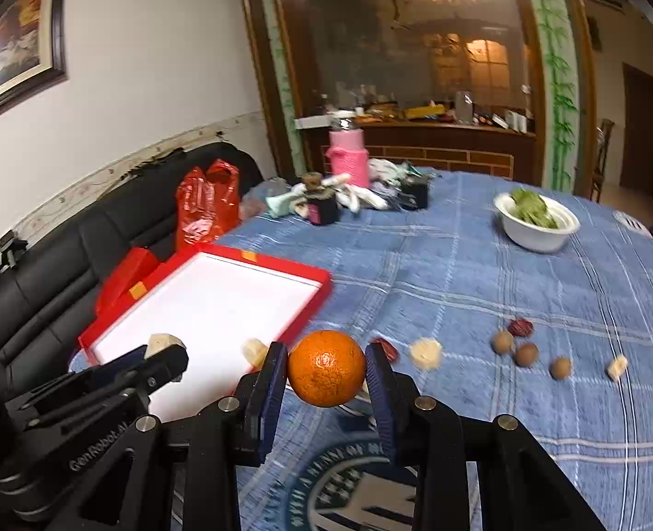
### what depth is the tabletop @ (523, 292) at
28.4 centimetres

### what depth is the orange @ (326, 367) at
10.2 centimetres

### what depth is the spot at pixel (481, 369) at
21.6 centimetres

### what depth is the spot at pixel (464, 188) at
55.0 centimetres

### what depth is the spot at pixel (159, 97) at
114.9 centimetres

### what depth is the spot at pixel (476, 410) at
18.6 centimetres

